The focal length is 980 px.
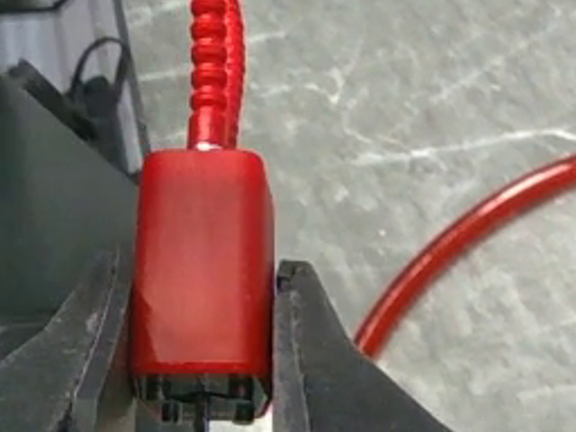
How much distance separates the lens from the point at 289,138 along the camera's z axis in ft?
1.846

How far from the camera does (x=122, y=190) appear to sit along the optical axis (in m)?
0.192

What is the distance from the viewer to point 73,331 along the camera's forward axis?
0.109 m

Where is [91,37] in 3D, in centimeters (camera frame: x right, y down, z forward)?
(-13.7, -12.4, 66.7)

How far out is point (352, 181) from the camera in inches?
20.97

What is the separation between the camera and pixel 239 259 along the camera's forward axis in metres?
0.124

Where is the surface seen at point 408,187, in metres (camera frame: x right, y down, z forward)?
(0.063, -0.015, 0.517)

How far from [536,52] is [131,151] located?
24.9 cm

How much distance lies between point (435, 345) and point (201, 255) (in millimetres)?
362

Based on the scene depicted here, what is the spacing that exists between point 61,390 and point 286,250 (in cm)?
43.8

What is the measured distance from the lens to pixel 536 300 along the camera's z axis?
46.2 centimetres

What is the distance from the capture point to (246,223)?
0.413ft

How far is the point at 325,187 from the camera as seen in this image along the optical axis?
0.538 m

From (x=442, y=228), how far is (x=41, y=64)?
32.5 cm

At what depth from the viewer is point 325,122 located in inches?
21.93

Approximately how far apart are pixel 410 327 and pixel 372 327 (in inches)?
0.74

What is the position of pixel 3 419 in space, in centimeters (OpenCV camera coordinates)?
(-2.5, 1.7, 8.4)
